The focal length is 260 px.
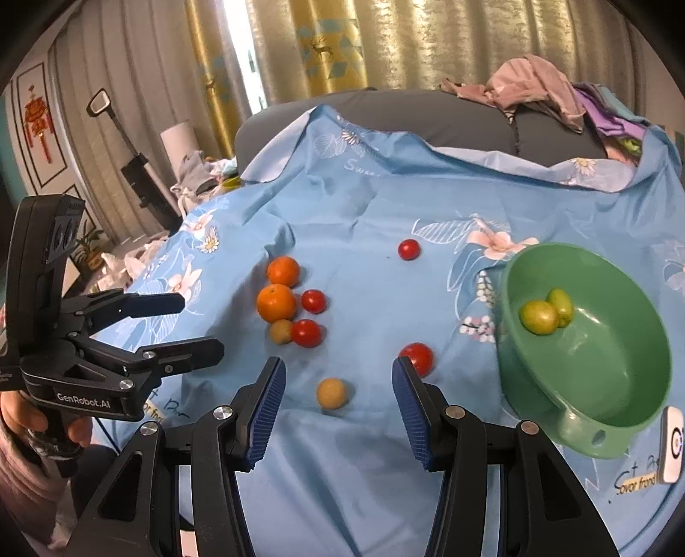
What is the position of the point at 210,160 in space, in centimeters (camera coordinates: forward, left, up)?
(71.8, 43.1, 44.1)

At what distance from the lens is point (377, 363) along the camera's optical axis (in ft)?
0.74

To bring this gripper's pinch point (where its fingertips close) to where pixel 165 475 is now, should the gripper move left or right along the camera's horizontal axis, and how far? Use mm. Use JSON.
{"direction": "left", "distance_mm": 52}

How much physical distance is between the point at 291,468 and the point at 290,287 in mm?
210

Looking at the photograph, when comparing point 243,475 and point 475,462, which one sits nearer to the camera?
point 475,462

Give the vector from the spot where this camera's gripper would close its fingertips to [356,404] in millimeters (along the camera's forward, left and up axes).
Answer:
(70, -11, -53)

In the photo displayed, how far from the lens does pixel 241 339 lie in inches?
10.44

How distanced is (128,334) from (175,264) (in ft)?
0.50

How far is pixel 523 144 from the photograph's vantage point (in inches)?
16.03

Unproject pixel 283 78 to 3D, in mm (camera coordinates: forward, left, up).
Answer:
(741, 221, 820)

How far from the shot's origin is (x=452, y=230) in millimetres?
312

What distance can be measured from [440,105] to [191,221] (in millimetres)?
608

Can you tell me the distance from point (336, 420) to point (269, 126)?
0.68 metres

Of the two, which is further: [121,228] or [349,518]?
[121,228]

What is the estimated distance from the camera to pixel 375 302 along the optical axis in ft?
0.92

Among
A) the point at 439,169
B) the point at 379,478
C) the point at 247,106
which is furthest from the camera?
the point at 247,106

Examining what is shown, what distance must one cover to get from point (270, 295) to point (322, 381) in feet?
0.33

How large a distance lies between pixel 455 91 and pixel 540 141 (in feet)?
0.73

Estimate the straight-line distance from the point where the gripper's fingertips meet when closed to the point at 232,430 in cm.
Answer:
7.0

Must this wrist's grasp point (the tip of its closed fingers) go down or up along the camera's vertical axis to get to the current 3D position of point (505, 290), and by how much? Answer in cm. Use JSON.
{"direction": "up", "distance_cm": 3.9}

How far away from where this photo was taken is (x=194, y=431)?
0.06 metres

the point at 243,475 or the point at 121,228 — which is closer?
the point at 243,475

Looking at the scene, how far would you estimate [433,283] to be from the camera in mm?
285

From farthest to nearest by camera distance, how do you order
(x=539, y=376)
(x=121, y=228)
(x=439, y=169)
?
(x=121, y=228) > (x=439, y=169) > (x=539, y=376)

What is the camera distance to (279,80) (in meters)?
0.74

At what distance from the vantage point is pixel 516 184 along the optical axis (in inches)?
16.40

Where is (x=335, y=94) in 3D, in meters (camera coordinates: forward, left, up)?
(0.543, 0.014, 0.515)
